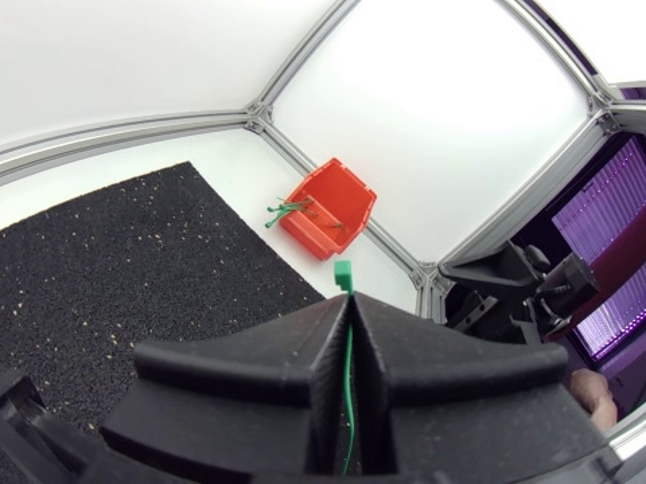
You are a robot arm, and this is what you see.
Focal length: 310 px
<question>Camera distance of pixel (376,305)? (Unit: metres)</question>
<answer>Approx. 0.085m.</answer>
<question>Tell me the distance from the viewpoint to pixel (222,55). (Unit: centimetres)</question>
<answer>Approx. 53.1cm.</answer>
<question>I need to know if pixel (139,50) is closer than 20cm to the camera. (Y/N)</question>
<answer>N.</answer>
